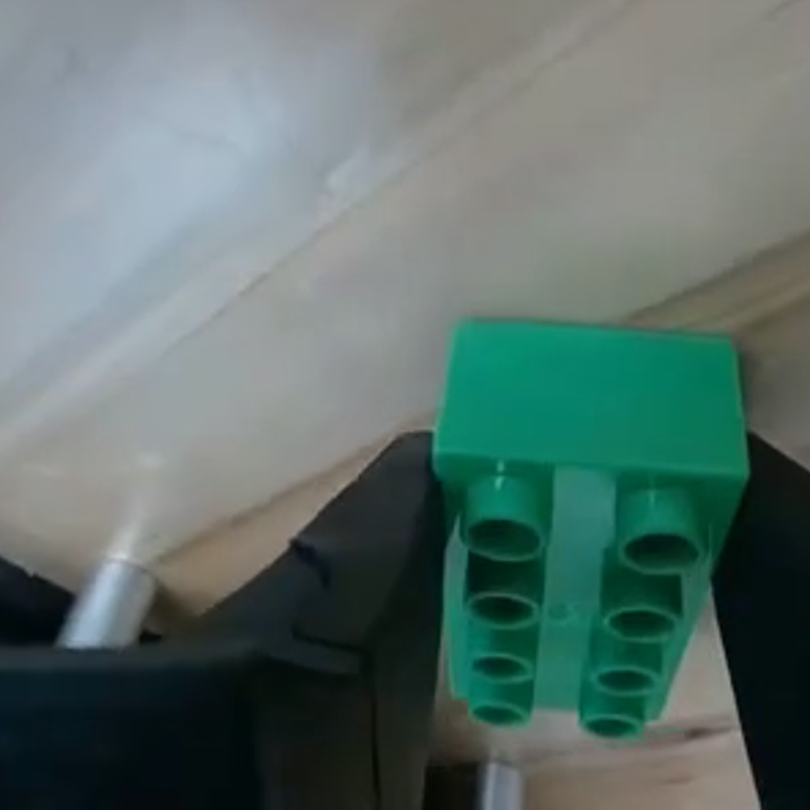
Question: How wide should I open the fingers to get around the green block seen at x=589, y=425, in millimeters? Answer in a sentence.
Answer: Side to side, the width of the green block seen at x=589, y=425 is about 28 mm.

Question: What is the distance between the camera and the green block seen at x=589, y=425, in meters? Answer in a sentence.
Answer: The range from the camera to the green block seen at x=589, y=425 is 0.092 m.

